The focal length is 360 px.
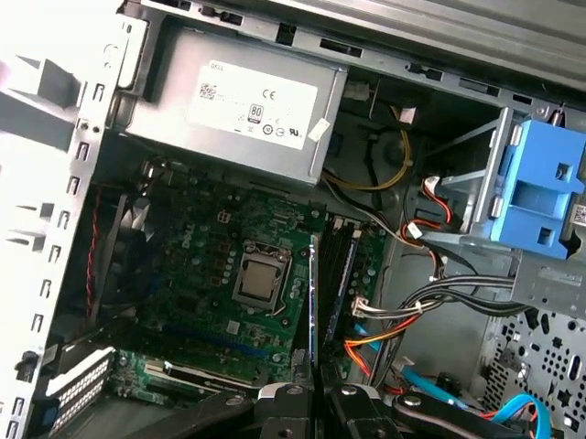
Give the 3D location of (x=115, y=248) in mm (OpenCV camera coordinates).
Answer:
(-128, 17, 264)

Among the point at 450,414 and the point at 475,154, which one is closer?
the point at 450,414

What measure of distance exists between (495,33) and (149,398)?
1.425 feet

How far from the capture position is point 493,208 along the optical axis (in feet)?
0.770

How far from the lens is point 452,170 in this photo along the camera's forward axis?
0.305 m

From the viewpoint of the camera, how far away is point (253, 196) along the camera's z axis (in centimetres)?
38.0

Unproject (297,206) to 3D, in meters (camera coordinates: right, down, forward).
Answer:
(0.006, -0.019, 0.381)

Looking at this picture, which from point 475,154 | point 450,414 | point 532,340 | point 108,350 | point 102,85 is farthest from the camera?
point 108,350

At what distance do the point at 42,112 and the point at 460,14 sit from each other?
1.170 feet

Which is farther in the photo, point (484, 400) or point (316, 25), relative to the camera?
point (484, 400)

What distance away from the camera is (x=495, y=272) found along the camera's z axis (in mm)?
338

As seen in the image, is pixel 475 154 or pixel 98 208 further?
pixel 475 154

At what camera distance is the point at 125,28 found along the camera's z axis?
22.3 cm

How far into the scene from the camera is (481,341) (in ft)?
1.319

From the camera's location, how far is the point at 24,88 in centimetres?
38.0

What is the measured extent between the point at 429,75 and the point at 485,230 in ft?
0.349

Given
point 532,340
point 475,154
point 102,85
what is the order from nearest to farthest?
1. point 102,85
2. point 475,154
3. point 532,340

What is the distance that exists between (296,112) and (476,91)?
4.54 inches

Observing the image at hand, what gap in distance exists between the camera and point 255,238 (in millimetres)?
380

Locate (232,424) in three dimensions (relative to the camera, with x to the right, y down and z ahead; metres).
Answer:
(-0.016, 0.054, 0.097)

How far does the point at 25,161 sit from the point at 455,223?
0.437 meters

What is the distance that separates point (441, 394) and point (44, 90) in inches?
19.00

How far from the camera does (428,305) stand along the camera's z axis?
0.325m
